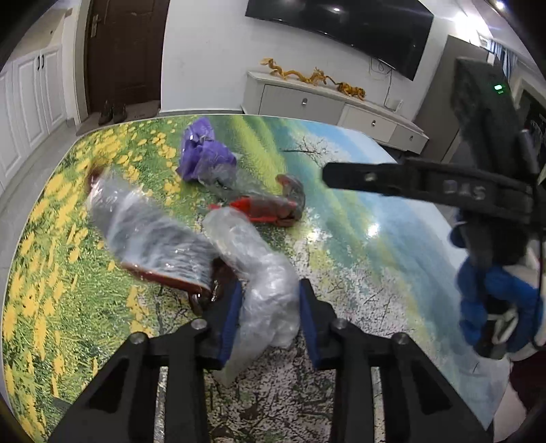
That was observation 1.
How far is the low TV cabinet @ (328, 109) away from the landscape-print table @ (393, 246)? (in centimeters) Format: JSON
{"answer_cm": 133.9}
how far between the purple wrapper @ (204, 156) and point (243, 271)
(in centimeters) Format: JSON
{"answer_cm": 9.9}
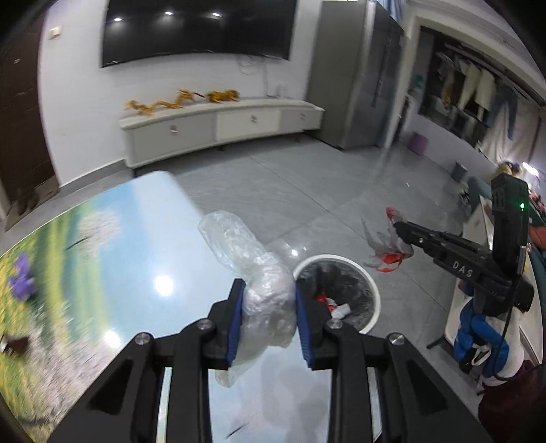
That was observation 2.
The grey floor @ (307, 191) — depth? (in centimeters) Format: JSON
{"answer_cm": 129.7}
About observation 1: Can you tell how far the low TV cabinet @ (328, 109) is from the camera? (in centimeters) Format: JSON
{"answer_cm": 120.8}
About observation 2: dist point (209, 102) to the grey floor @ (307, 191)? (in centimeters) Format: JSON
{"answer_cm": 99.1}
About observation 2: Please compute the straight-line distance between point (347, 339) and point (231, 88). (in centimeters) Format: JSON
{"answer_cm": 184.5}
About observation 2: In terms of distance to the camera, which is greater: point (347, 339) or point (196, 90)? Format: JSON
{"answer": "point (196, 90)"}
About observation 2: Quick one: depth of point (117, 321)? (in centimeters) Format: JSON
{"answer_cm": 18.1}
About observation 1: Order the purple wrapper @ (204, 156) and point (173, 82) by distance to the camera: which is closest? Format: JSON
{"answer": "purple wrapper @ (204, 156)"}
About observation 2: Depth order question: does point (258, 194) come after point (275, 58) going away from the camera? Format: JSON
{"answer": false}
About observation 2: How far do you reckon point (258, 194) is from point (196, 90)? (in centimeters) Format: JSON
{"answer_cm": 98.4}
